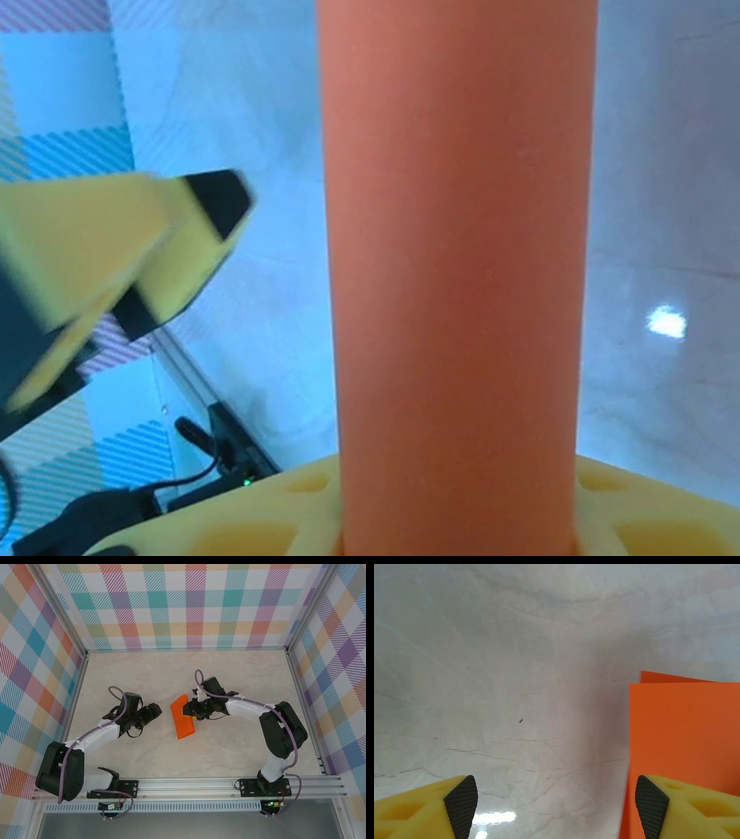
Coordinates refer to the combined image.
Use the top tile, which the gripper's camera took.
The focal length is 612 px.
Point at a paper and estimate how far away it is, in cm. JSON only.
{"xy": [459, 188], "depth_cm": 5.8}
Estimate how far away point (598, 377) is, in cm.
17.8
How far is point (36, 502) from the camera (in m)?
0.626
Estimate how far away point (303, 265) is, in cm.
31.7
